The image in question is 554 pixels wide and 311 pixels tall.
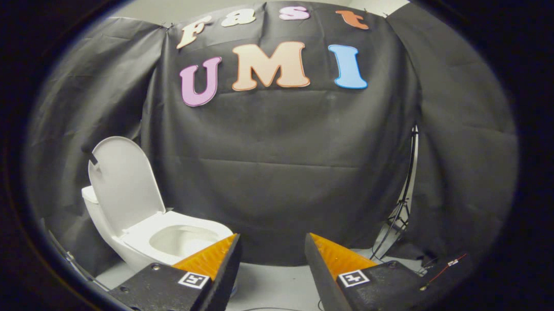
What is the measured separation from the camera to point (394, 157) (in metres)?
0.691

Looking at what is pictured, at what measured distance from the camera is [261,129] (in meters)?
0.732

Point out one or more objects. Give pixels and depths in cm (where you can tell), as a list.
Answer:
- bowl (183,239)
- thin dark cable (263,308)
- white toilet (114,230)
- light floor (273,288)
- seat (151,225): 51.4 cm
- black tripod stand (398,213): 78.9 cm

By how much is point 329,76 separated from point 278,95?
0.898ft

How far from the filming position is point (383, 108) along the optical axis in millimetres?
650

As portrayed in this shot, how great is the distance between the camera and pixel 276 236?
2.506 feet

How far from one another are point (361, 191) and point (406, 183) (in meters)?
0.387

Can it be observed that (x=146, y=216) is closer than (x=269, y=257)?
Yes

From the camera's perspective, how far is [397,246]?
29.78 inches

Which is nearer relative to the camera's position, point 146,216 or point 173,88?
point 146,216

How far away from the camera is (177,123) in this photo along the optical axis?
0.799m

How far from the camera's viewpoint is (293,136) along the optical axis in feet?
2.360

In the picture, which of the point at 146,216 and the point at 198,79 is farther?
the point at 198,79

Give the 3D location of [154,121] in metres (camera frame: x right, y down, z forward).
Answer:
(-0.759, -0.256, 0.796)

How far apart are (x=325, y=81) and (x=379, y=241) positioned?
123.9 cm

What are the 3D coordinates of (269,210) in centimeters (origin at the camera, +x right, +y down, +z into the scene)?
(-3.9, 30.4, 75.2)

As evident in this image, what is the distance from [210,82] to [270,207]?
0.801 metres

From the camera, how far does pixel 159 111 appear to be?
0.820m
